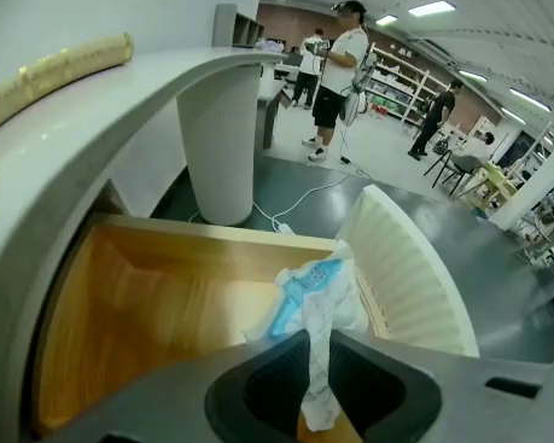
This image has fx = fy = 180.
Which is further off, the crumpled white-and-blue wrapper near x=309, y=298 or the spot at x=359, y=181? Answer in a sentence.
Of the crumpled white-and-blue wrapper near x=309, y=298 and the spot at x=359, y=181, the one farther from the camera is the spot at x=359, y=181.

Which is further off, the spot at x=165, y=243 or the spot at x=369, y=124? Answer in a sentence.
Of the spot at x=165, y=243 and the spot at x=369, y=124, the one farther from the camera is the spot at x=369, y=124.

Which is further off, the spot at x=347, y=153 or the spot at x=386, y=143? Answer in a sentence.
Of the spot at x=347, y=153 and the spot at x=386, y=143, the one farther from the camera is the spot at x=386, y=143.

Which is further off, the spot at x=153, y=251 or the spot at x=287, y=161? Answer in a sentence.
Of the spot at x=153, y=251 and the spot at x=287, y=161, the one farther from the camera is the spot at x=287, y=161.

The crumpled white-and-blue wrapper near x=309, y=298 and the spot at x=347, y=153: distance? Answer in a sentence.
From the crumpled white-and-blue wrapper near x=309, y=298 to the spot at x=347, y=153 it is 2.55 m.

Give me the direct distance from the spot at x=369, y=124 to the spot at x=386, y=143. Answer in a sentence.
The direct distance between the spot at x=369, y=124 and the spot at x=386, y=143 works out to 0.87 m.

